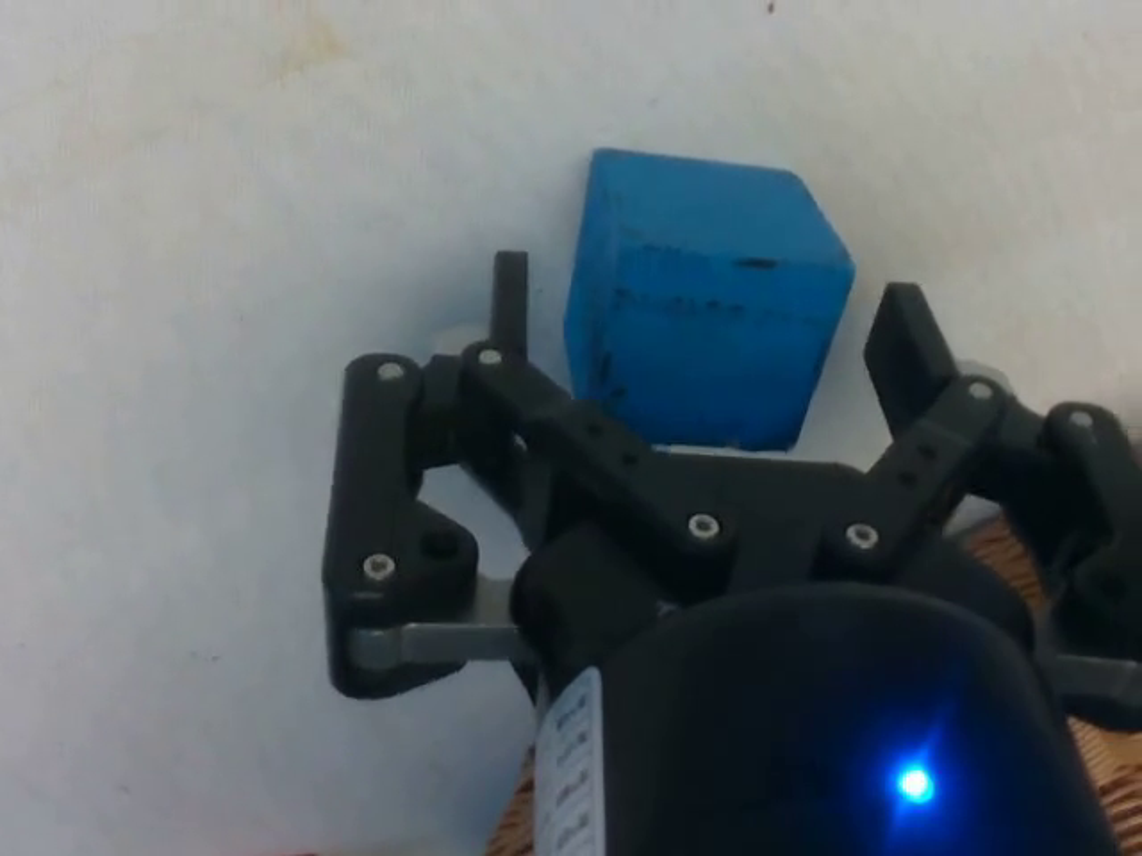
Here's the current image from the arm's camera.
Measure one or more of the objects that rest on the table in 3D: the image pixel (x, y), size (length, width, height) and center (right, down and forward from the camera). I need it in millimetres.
1. blue cube: [707, 300], [50, 47, 51], [26, -31, 247] mm

